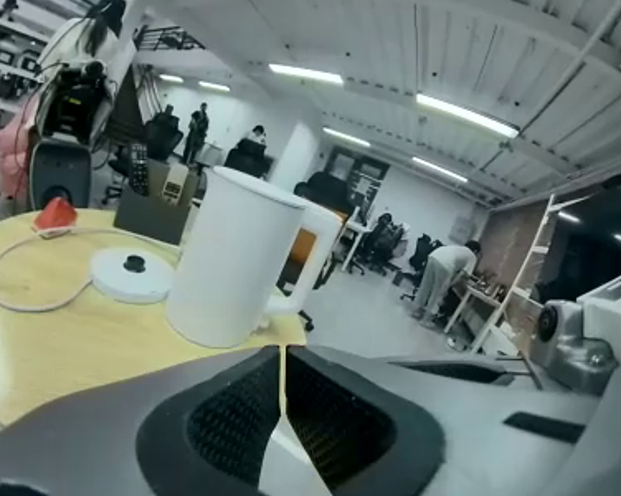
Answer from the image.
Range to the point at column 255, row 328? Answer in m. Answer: Depth: 0.367 meters.
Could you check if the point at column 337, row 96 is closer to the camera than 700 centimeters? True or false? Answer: true
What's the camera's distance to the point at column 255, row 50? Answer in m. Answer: Roughly 3.447 meters from the viewpoint.
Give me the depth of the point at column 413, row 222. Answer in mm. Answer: It's about 5202 millimeters away.
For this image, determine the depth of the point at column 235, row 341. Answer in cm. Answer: 33.5 centimeters.
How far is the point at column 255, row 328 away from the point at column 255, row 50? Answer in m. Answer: Straight line: 4.723 meters.
